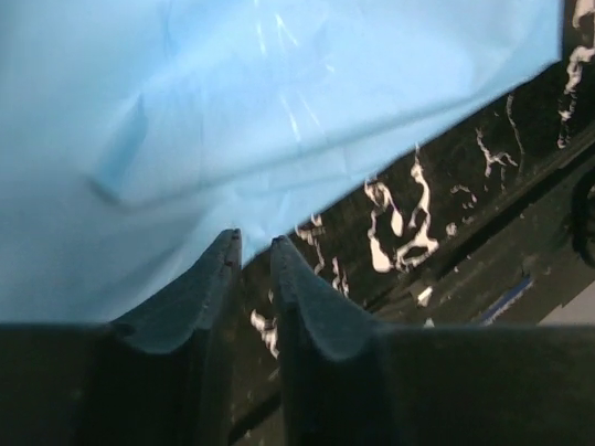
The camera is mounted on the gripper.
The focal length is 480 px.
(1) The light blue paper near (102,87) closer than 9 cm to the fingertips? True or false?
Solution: True
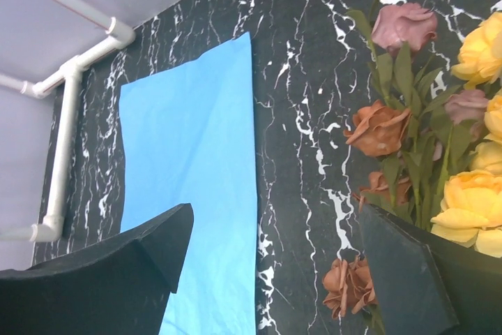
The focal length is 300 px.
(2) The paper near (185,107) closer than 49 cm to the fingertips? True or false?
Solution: True
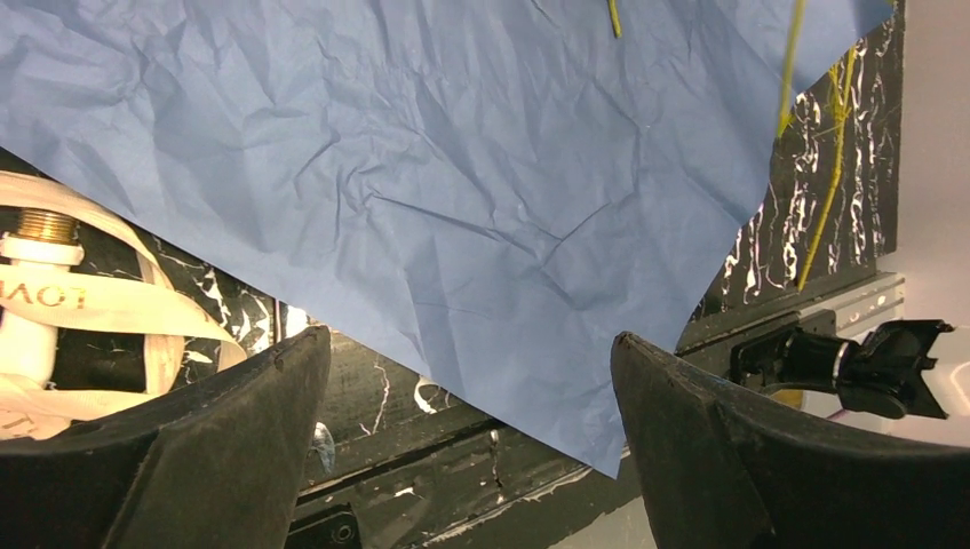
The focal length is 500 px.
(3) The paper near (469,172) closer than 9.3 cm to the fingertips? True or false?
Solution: False
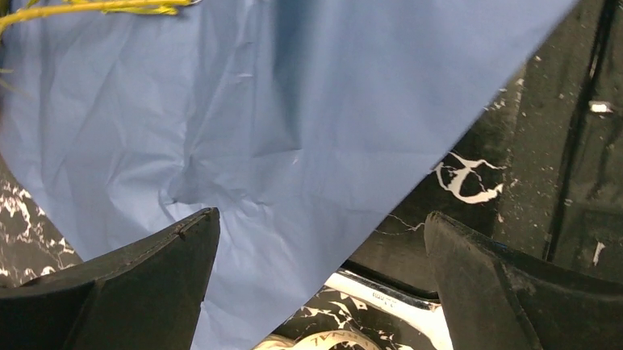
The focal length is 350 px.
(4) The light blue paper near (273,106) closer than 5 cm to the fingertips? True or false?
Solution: False
